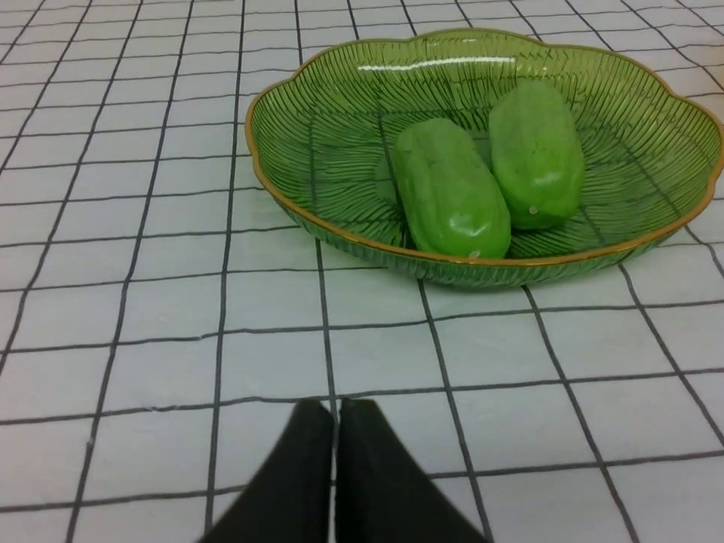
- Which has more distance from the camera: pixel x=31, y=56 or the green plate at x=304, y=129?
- Pixel x=31, y=56.
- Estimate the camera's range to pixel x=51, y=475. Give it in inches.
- About 9.9in.
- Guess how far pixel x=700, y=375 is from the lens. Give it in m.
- About 0.289m.
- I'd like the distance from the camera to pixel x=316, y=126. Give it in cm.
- About 43.2cm.
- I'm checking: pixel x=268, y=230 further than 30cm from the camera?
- Yes.
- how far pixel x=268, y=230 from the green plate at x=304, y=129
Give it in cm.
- About 9.1cm.
